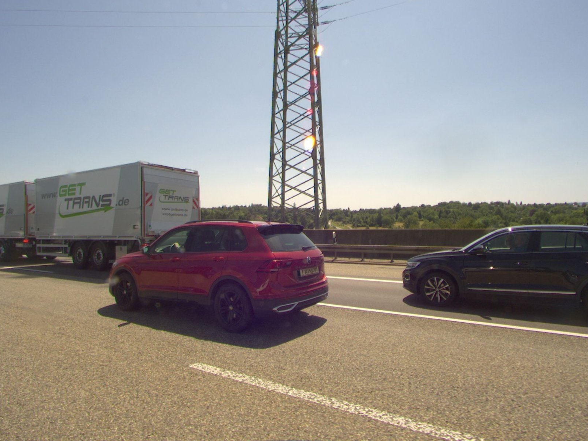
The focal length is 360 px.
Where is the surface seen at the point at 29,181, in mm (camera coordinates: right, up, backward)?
(-12192, 1735, -16675)

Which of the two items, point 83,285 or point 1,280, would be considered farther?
point 1,280

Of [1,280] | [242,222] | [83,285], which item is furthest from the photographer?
[1,280]

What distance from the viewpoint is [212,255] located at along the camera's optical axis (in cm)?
557

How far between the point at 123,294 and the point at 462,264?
20.9ft

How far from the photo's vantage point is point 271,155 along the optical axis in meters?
45.7

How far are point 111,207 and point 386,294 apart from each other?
9.94 meters

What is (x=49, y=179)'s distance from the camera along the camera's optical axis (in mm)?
15223

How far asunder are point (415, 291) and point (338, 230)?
10.6 meters

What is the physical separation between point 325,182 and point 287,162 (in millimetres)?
6098

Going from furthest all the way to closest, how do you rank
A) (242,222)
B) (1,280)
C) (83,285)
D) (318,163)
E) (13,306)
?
(318,163), (1,280), (83,285), (13,306), (242,222)

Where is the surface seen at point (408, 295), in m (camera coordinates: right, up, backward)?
(2.61, -1.65, -8.24)

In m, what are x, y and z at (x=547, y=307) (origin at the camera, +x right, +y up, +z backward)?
(4.91, -1.62, -6.96)

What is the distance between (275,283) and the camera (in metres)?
5.01

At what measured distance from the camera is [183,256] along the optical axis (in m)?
5.88

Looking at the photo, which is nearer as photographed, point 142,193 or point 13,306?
point 13,306

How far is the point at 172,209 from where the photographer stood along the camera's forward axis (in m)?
13.1

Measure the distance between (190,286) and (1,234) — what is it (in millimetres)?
17168

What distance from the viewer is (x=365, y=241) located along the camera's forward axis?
17015 mm

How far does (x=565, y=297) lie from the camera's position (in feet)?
19.5

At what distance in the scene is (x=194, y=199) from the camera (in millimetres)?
13901

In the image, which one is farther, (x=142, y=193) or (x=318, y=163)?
(x=318, y=163)

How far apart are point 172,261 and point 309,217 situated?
38.6 meters
